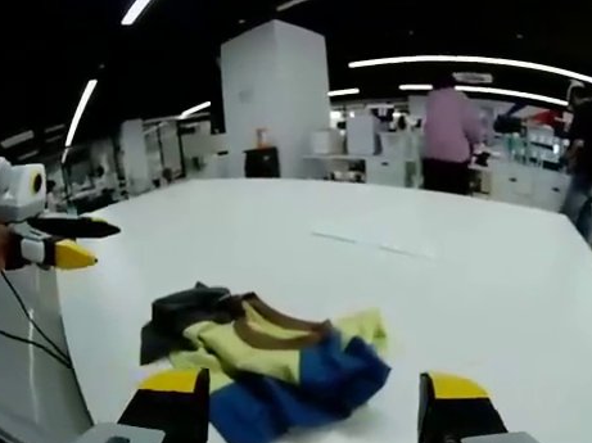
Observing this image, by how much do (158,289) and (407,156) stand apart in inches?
93.83

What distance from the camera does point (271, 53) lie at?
277.1 cm

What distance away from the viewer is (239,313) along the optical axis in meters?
0.326

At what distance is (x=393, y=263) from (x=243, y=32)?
361.9 centimetres

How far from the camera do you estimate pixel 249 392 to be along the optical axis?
0.230m

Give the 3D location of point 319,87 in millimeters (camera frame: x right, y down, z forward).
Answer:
(296, -1835, 3399)

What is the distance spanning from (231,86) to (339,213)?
3.200 m

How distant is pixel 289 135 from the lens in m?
3.104

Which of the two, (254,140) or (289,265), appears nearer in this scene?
(289,265)

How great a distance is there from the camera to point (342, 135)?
281.5cm

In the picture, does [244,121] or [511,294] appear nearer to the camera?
[511,294]

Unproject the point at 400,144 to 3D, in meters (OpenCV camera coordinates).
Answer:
(0.956, -0.734, 2.340)

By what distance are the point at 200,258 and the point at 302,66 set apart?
327.8 centimetres

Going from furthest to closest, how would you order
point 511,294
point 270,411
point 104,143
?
point 104,143 > point 511,294 > point 270,411

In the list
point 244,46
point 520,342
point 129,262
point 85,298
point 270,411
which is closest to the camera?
point 270,411

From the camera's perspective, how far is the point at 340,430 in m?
0.181

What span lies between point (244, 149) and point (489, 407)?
3.519m

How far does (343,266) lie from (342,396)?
0.300m

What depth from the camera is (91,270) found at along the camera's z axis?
0.558m

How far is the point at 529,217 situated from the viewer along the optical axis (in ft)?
2.117

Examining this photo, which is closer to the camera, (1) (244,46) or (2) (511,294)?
(2) (511,294)

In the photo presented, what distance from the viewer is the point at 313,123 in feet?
11.078

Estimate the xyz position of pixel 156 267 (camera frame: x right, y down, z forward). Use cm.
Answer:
(-31.2, 9.7, 54.3)
